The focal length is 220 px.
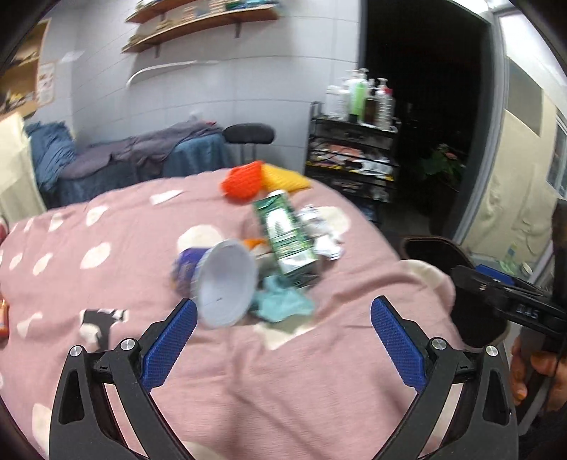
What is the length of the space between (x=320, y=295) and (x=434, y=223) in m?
2.195

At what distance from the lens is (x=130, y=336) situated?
144 mm

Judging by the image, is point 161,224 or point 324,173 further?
point 324,173

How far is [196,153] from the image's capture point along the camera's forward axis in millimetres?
926

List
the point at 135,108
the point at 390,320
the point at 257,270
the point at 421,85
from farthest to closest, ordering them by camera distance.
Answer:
the point at 421,85 > the point at 135,108 > the point at 257,270 > the point at 390,320

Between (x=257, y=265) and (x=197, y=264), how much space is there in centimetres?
8.9

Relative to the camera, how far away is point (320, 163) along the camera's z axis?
715mm

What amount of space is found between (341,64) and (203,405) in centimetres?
142.8

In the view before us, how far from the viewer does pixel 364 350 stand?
15.4 cm

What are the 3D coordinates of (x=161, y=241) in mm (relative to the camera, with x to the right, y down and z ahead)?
(-181, 5, 285)

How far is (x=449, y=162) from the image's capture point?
5.557 feet

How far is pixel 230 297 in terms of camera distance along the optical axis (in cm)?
23.6

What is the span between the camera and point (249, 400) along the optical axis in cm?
12.1

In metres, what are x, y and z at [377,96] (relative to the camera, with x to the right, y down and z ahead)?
(0.374, -0.565, 0.678)

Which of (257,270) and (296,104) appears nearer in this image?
(257,270)

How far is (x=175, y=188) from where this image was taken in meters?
0.412

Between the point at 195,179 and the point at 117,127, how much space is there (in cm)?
188.6

